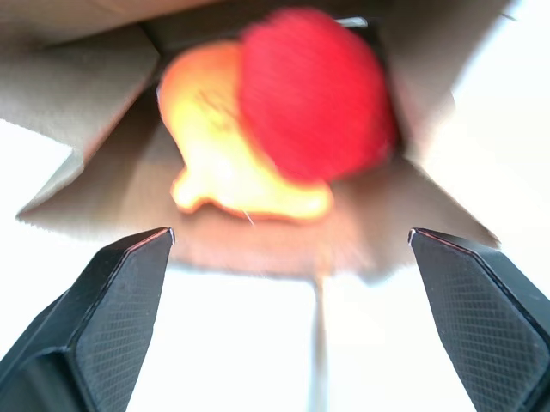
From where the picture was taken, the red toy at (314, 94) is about 15.0 cm away.
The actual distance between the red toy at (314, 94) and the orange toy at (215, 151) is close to 5.4 cm.
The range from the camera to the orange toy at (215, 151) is 16.6 cm.
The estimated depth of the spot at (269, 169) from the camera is 16.6 cm.
